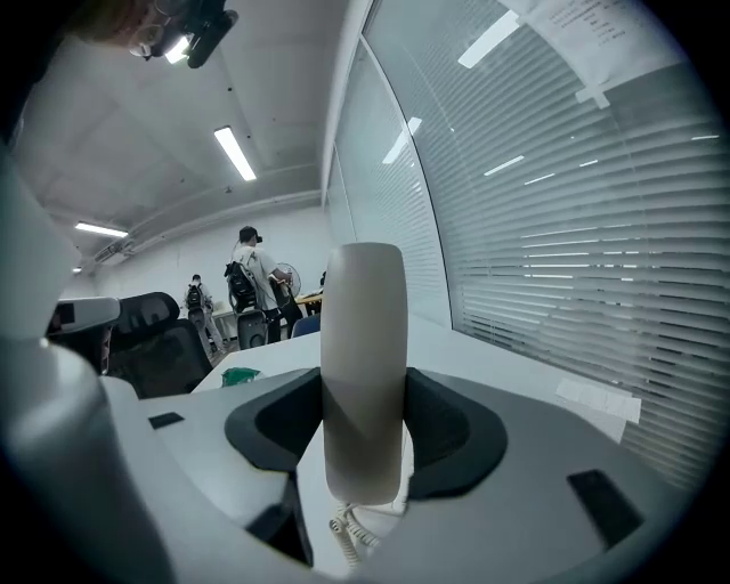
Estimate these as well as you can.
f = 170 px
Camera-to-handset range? The camera is 3.2 inches from the handset.
